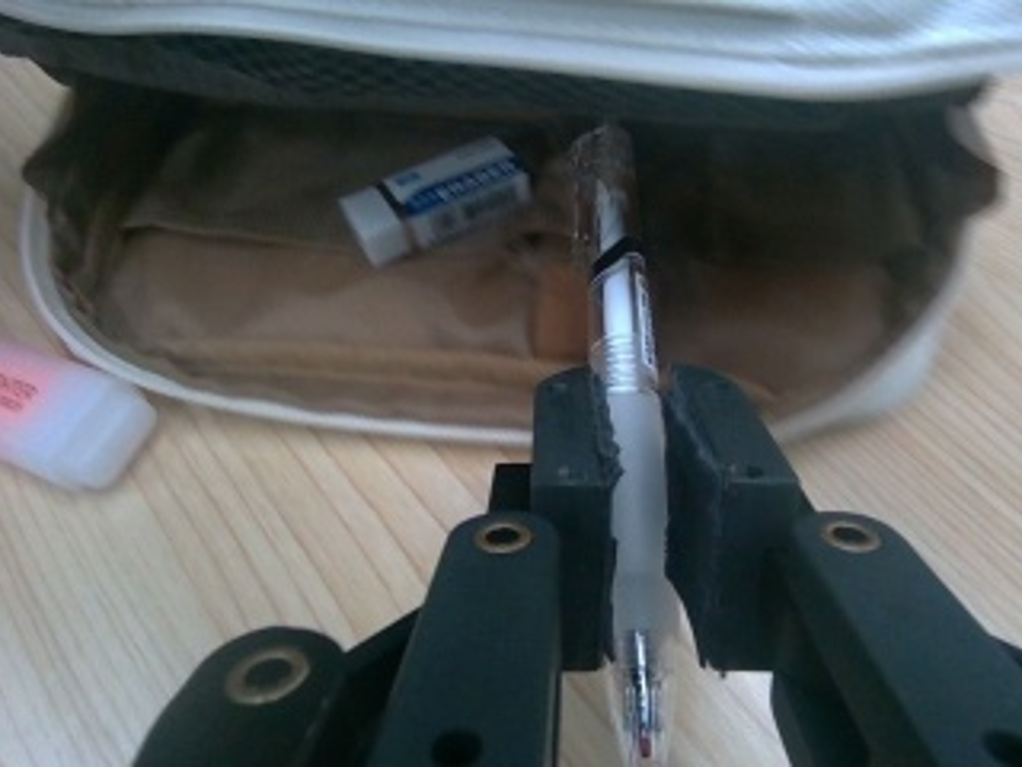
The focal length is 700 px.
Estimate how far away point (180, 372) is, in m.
0.170
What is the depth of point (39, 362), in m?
0.157
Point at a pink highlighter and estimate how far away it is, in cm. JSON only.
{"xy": [7, 397], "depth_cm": 15.1}
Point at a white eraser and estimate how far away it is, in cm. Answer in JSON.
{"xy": [429, 196], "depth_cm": 17.2}
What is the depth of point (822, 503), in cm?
13.9
